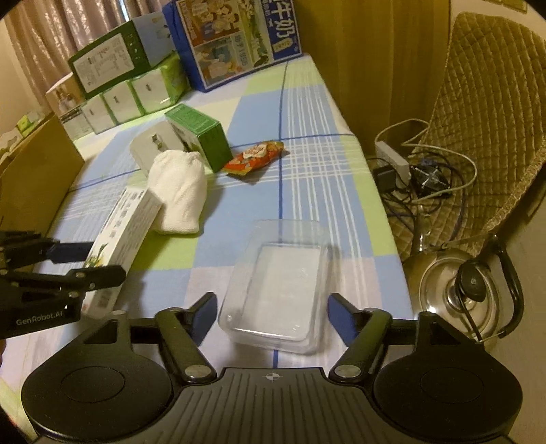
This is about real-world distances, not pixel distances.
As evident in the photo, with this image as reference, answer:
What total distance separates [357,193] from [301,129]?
0.136m

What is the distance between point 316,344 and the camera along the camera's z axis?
0.156 metres

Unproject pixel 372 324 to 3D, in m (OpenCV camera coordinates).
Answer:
(0.036, 0.032, 0.083)

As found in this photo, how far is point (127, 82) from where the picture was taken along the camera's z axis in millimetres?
408

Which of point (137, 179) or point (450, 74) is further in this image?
point (450, 74)

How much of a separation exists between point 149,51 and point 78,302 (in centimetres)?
50.8

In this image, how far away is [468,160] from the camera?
0.482 meters

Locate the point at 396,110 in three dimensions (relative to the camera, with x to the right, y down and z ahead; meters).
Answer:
(0.412, -0.416, 0.701)

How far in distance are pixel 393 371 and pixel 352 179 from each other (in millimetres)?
217

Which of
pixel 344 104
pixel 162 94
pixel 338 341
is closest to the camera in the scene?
pixel 338 341

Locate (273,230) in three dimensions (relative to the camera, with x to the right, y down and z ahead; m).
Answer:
(0.001, -0.005, 0.222)

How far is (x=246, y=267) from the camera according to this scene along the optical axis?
20.3cm

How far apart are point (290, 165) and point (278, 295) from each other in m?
0.152

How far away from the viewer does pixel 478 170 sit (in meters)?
0.458

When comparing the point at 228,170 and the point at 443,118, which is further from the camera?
the point at 443,118

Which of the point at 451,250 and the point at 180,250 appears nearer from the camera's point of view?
the point at 180,250

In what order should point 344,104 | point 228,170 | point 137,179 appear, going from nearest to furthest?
1. point 228,170
2. point 137,179
3. point 344,104

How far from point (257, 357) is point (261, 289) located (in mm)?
51

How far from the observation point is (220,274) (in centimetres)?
20.4

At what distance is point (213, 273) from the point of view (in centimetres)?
20.6

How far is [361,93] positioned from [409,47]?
230 mm

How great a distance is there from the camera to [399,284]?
0.170 m

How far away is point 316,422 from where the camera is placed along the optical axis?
41 mm
